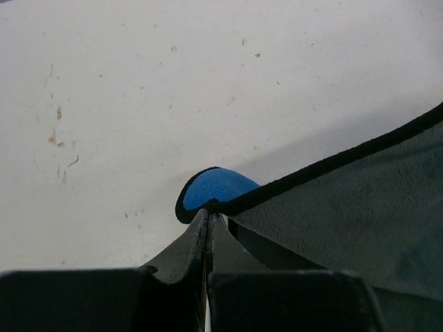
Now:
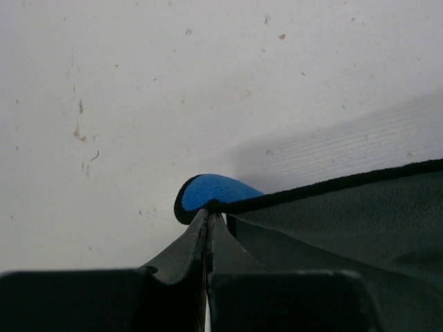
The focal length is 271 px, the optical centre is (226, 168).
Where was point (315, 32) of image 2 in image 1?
[284, 53]
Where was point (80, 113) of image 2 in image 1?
[58, 119]
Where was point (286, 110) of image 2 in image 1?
[267, 112]
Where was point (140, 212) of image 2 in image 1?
[126, 215]
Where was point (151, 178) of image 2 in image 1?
[139, 179]
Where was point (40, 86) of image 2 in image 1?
[10, 93]
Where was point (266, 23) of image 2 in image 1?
[243, 44]
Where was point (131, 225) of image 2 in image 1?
[115, 230]
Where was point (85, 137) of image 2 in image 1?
[62, 143]
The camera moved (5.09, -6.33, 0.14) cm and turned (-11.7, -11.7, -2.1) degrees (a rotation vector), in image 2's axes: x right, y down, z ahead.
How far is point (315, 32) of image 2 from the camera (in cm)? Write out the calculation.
Same point in image 1: (284, 53)
Lens distortion: small
With the camera's turn undone = (284, 53) rotated by (11.7, 11.7, 2.1) degrees = (364, -28)
Shift in y = -28 - 32 = -60 px
Pixels from centre = -28 - 168 = -196 px
Depth = (focal length × move down - pixels from centre × move ahead) / shift = (271 × (-6.33) - (-196) × 0.14) / (-60) = (-1715.43 - (-27.44)) / (-60) = -1687.99 / (-60) = 28.1 cm
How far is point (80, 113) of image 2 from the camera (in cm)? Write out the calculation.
Same point in image 1: (58, 119)
Lens distortion: small
With the camera's turn undone = (58, 119) rotated by (11.7, 11.7, 2.1) degrees = (122, 62)
Shift in y = 62 - 113 = -51 px
Pixels from centre = 62 - 168 = -106 px
Depth = (focal length × move down - pixels from centre × move ahead) / shift = (271 × (-6.33) - (-106) × 0.14) / (-51) = (-1715.43 - (-14.84)) / (-51) = -1700.59 / (-51) = 33.3 cm
